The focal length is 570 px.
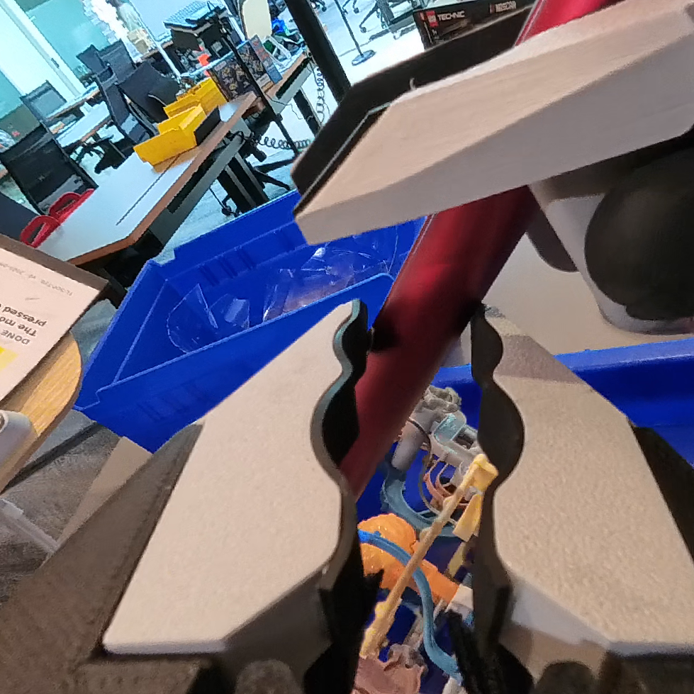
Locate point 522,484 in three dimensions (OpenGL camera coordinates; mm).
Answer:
(26, -20, -79)

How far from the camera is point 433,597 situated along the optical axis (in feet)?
0.624

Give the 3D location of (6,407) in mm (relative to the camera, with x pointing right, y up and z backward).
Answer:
(-176, -33, -328)

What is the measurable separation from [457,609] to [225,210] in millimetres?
4269

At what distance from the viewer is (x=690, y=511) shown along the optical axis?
0.072m

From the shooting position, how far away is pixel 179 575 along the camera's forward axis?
7.2 cm

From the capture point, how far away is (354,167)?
94mm

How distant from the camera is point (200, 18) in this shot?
2765mm

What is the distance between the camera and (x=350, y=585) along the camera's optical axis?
0.243 ft

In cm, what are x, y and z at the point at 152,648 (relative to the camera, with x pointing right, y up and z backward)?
(-2.1, -3.3, -6.4)

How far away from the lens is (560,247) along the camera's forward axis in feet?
0.449

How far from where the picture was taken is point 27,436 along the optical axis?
32.2 centimetres

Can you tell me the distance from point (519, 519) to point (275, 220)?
53.7cm

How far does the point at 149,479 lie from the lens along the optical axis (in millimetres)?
88
